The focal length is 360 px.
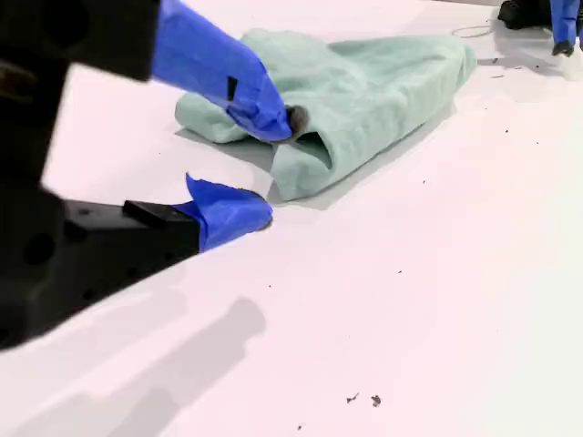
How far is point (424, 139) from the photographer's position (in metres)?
0.22

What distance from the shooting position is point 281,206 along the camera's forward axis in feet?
0.59

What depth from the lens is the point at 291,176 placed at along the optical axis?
0.17m
